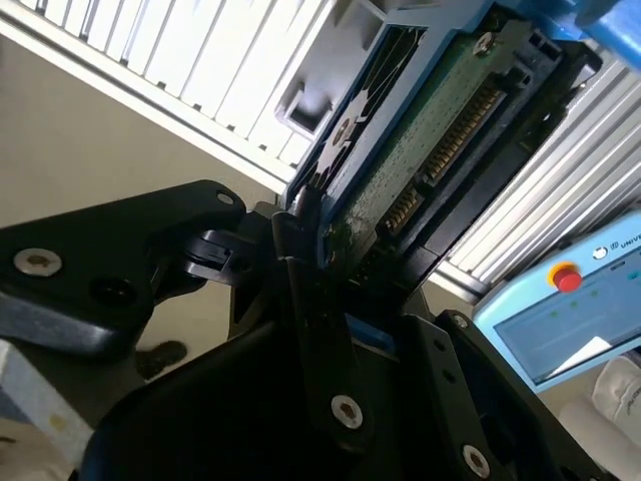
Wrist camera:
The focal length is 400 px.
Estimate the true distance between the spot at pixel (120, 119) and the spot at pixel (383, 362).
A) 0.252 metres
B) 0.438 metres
B
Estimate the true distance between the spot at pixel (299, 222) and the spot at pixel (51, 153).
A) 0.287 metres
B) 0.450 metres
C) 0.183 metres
B
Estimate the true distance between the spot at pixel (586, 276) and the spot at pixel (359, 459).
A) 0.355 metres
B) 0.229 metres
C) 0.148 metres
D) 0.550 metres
D
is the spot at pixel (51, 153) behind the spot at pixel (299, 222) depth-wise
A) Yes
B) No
A
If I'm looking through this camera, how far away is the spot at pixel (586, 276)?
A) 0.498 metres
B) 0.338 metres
A
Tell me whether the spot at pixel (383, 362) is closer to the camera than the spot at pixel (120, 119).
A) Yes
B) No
A
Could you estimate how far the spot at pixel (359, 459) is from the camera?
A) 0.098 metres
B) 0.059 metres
B
